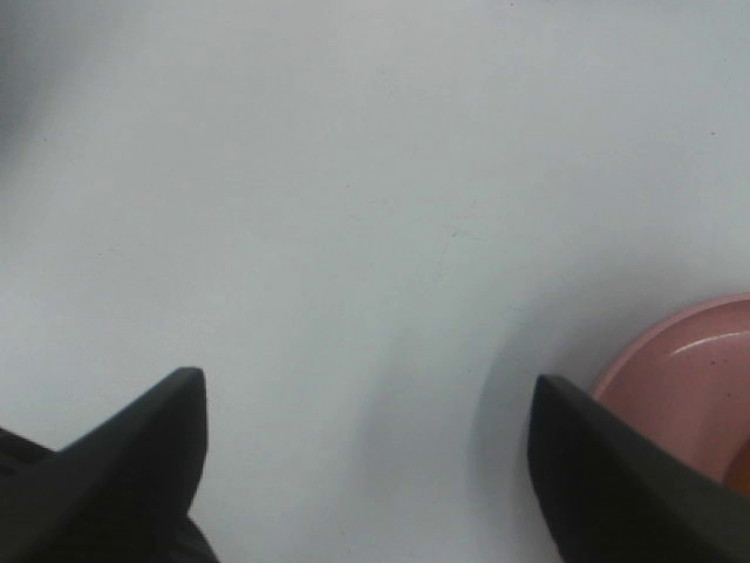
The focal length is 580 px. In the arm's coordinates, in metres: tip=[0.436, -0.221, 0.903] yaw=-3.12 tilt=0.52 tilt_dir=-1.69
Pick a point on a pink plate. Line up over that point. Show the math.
Pink plate: pixel (684, 375)
Going straight down, the gripper lands at: (339, 378)
Offset right in the image ≈ 0.156 m
Offset up in the image ≈ 0.003 m
Image right, in the arm's axes = (cos(yaw), sin(yaw)) = (cos(-3.12), sin(-3.12)) = (-1.000, -0.022)
Image up, in the arm's axes = (-sin(yaw), cos(yaw)) = (0.022, -1.000)
Move = offset right * image right + offset up * image up = 0.156 * (-1.000, -0.022) + 0.003 * (0.022, -1.000) = (-0.156, -0.006) m
Target = tip + move = (0.436, -0.221) + (-0.156, -0.006) = (0.280, -0.227) m
Length of the move = sqrt((-0.156)^2 + (-0.006)^2) = 0.156 m
Lined up already (within 0.02 m)? 0.156 >= 0.02, so no
